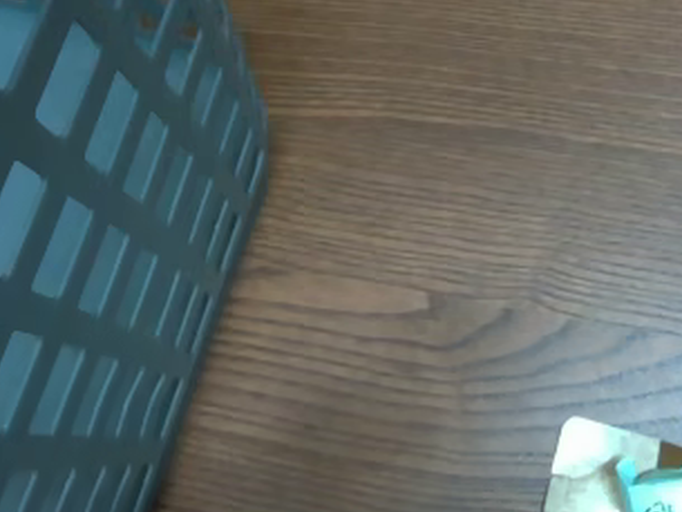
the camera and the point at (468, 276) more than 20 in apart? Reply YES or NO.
NO
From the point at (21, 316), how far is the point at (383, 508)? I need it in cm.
about 18.2 cm
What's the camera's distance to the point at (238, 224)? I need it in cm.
about 34.8 cm
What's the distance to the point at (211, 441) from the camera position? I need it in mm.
about 350 mm
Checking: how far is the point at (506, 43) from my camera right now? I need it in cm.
about 37.7 cm
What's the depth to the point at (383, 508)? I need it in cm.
about 32.4 cm
